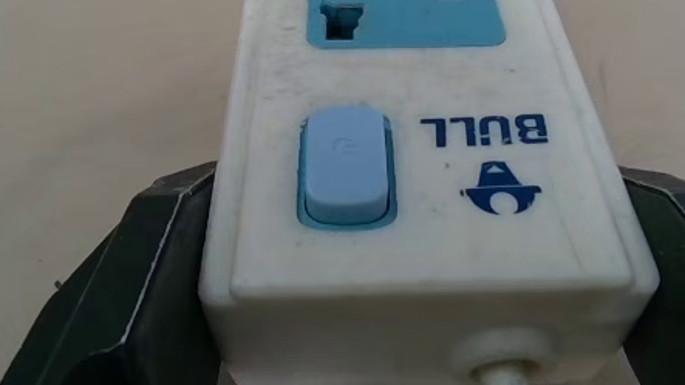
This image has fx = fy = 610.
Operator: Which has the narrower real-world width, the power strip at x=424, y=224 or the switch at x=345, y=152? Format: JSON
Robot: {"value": "switch"}
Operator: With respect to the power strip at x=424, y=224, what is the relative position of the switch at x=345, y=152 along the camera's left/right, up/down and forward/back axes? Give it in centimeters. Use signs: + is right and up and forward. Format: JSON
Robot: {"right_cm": -1.0, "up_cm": 0.9, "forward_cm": 0.4}
